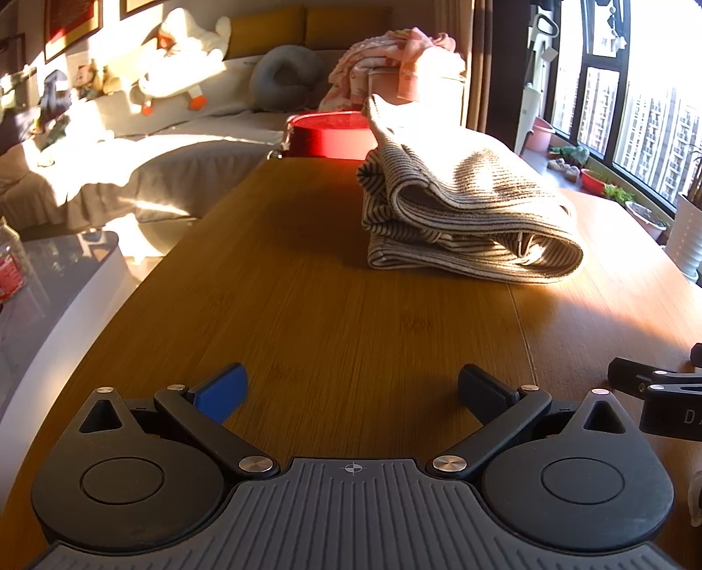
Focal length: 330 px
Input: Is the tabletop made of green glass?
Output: No, the tabletop is brown wood.
Input: The red round container at pixel (329, 136) nearer to the lens than pixel (431, 234)?
Output: No
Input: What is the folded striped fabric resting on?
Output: The folded striped fabric is on the wooden table.
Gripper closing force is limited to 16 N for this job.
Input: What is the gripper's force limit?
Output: The gripper's closing force is limited to 16 N.
Input: I want to know how far pixel (413, 67) is from the red round container at pixel (329, 136).
Output: 35.1 centimetres
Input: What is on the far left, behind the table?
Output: A sofa with a light cover
Input: I want to know how far the striped beige garment at pixel (465, 211) is from the wooden table at pixel (307, 307).
Output: 11.6 centimetres
